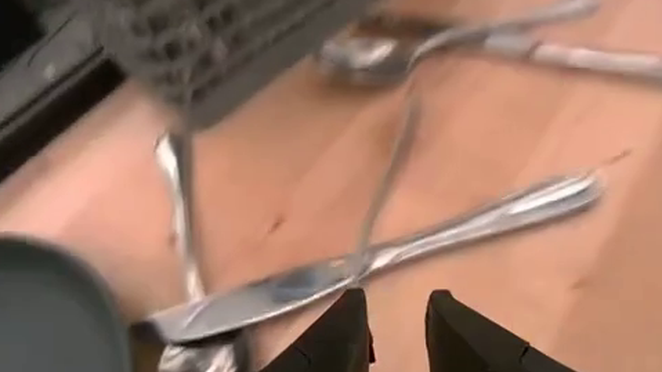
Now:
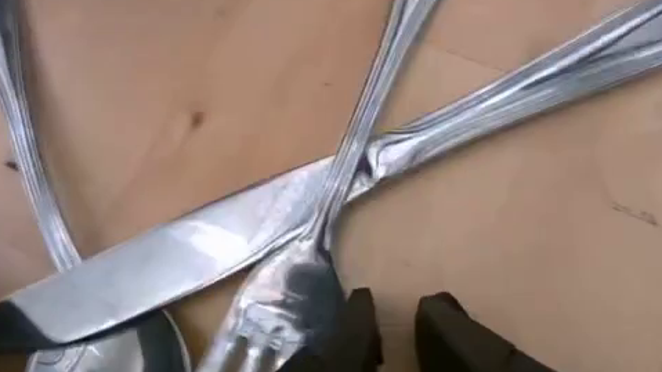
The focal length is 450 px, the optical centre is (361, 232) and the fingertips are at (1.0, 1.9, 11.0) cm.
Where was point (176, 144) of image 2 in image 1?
[263, 235]
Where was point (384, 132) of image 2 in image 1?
[378, 244]
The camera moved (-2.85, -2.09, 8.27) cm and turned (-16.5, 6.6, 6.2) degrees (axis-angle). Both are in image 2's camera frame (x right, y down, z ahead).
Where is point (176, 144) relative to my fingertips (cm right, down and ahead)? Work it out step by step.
Match in image 1: (263, 235)
Lens distortion: too large to triangulate
Depth ≈ 12.1 cm
Right of the camera = (x − centre x) × depth / focal length = (176 − 361) × 12.1 / 450 = -5.0 cm
Down from the camera = (y − centre y) × depth / focal length = (144 − 232) × 12.1 / 450 = -2.4 cm
From the fingertips = (right, down, depth) − fingertips = (-5.0, -2.4, 12.1) − (1.0, 1.9, 11.0) = (-6.0, -4.3, 1.1) cm
Would the fingertips close on that exact spot? no
